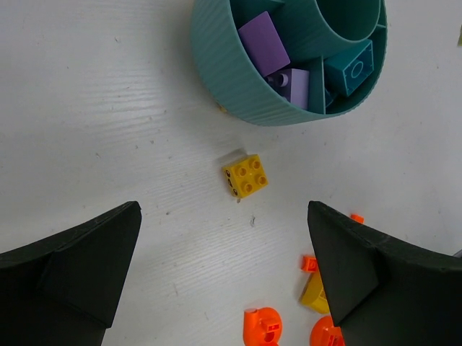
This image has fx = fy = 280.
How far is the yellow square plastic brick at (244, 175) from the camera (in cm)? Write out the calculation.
Real size ~ 3.2 cm
Edge pixels: (239, 161), (252, 192)
Size in the image = sqrt((252 - 239)**2 + (192 - 161)**2) = 34 px
Depth = focal length * real size / size in the image = 280 * 3.2 / 34 = 26.4 cm
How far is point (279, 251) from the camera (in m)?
0.302
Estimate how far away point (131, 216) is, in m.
0.141
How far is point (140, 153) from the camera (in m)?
0.234
